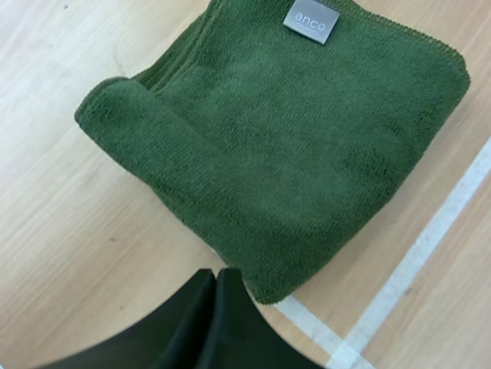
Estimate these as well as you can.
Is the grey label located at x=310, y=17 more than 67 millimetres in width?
no

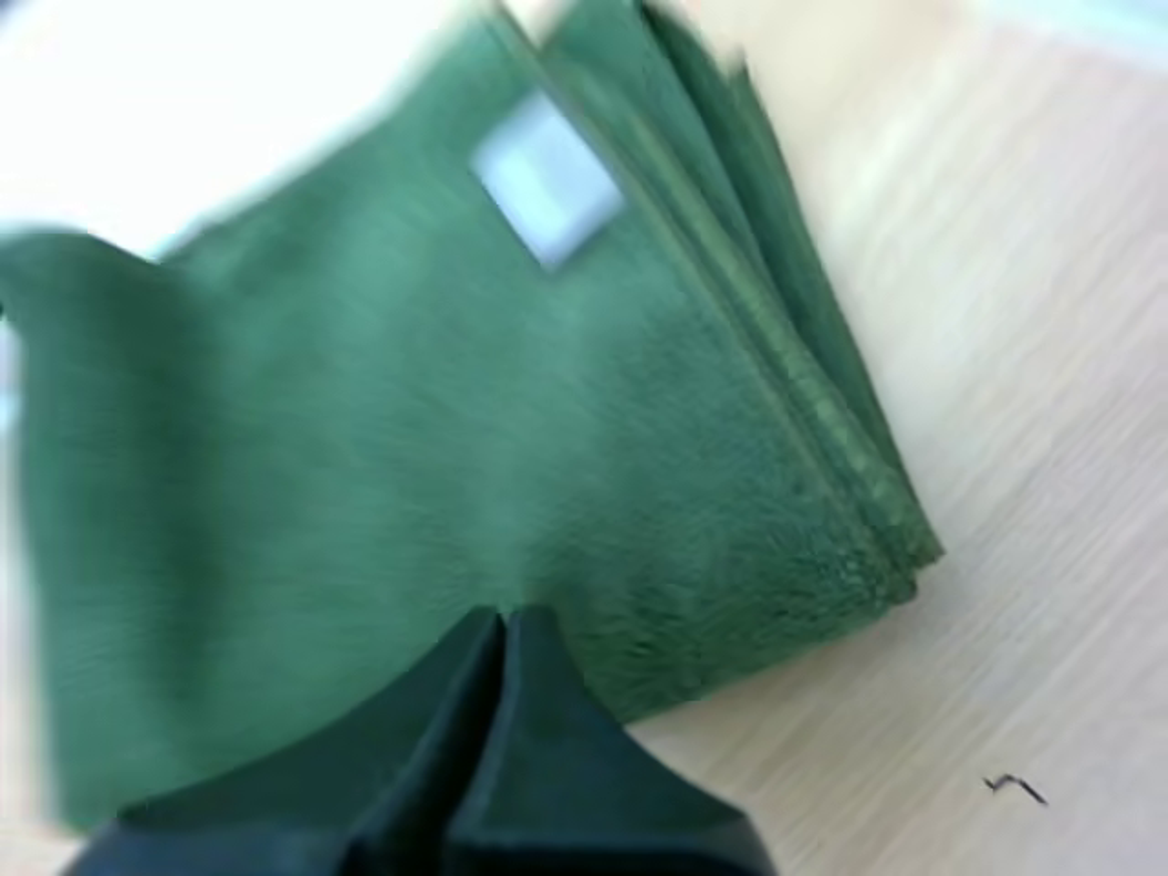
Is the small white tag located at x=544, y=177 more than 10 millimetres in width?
yes

